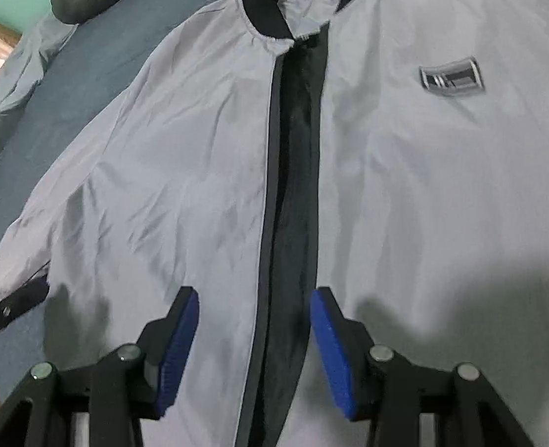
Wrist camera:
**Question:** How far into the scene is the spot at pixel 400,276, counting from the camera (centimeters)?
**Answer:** 15.4 centimeters

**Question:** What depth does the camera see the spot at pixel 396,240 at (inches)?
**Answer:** 6.3 inches

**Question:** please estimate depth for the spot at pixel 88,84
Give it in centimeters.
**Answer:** 48.1 centimeters

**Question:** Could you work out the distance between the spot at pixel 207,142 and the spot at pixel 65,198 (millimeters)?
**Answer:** 210 millimeters

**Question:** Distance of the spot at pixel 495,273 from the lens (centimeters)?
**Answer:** 12.4 centimeters

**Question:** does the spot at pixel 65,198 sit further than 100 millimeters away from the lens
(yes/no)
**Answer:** yes

